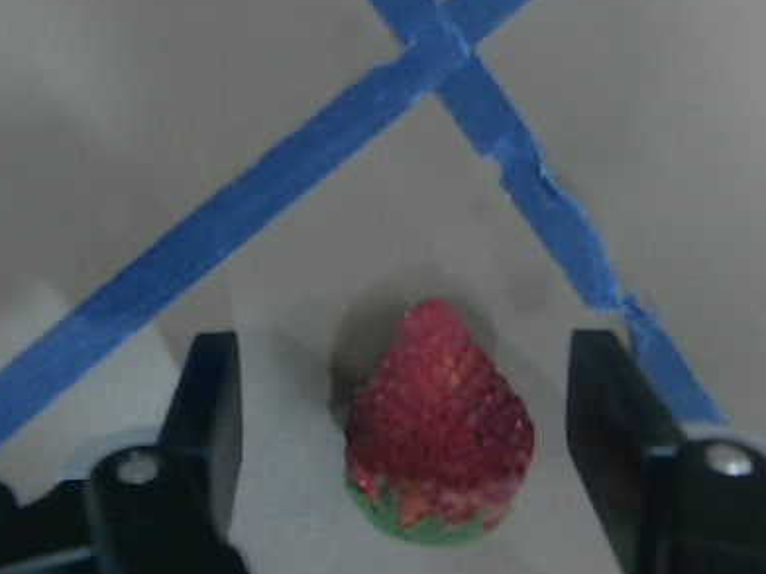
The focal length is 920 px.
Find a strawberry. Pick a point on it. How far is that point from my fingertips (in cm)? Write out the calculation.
Where the fingertips would meet: at (406, 384), depth ≈ 15.9 cm
Strawberry: at (440, 433), depth ≈ 14.3 cm
Forward = object depth - fingertip depth = 14.3 - 15.9 = -1.6 cm
Right of the fingertips ≈ 0.4 cm
Down from the fingertips ≈ 0.4 cm
Distance = sqrt(forward^2 + right^2 + down^2) = sqrt((-1.6)^2 + 0.4^2 + 0.4^2) = 1.7 cm
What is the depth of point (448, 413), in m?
0.145
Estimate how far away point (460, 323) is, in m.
0.156
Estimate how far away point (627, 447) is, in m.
0.123
